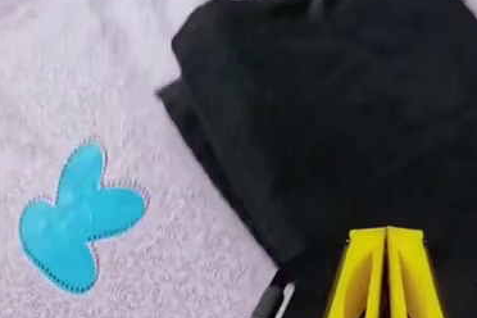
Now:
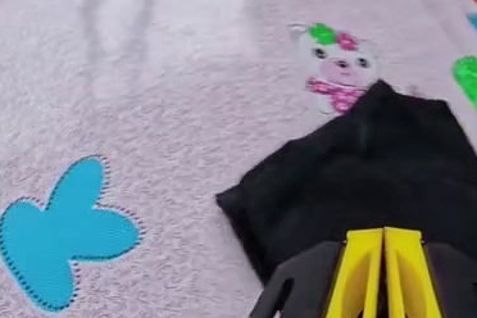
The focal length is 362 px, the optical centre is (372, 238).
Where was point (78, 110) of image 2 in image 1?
[69, 103]
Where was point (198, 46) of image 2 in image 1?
[172, 5]
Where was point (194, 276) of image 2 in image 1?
[205, 231]
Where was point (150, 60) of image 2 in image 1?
[127, 34]
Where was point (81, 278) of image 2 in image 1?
[100, 256]
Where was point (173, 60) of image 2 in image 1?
[150, 26]
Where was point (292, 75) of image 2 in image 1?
hidden
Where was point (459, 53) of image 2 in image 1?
out of view
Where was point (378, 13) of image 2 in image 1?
out of view
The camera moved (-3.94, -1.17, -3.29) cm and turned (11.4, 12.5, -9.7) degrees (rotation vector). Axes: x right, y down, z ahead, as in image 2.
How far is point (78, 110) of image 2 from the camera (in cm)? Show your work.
Same point in image 1: (69, 103)
Lens distortion: too large to triangulate
Depth by eye ≈ 21.3 cm
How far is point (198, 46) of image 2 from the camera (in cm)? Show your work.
Same point in image 1: (172, 5)
Lens distortion: too large to triangulate
Depth by eye ≈ 28.6 cm
